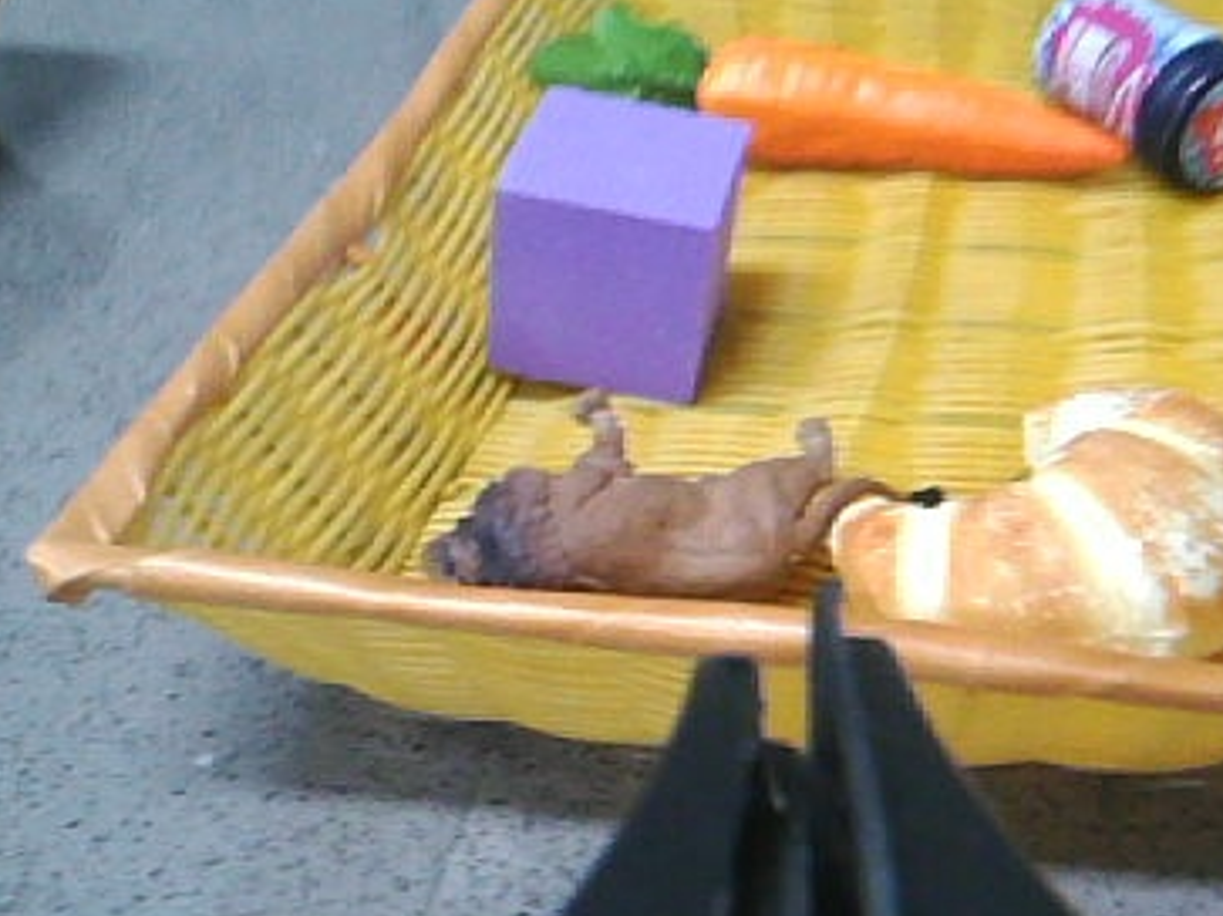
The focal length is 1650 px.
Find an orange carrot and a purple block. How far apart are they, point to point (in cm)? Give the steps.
Orange carrot: at (827, 106), depth: about 54.8 cm
Purple block: at (618, 193), depth: about 43.4 cm
Offset in the image plane: about 7.0 cm
Depth offset = 54.8 - 43.4 = 11.4 cm
Straight-line distance = sqrt(offset in the image plane^2 + depth offset^2) = sqrt(7.0^2 + 11.4^2) = 13.4 cm
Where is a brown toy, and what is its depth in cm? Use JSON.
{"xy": [601, 527], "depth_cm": 36.6}
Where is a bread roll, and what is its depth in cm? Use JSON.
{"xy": [1133, 543], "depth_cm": 33.5}
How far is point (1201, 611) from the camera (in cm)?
33.4
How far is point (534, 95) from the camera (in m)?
0.544
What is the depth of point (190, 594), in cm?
30.6
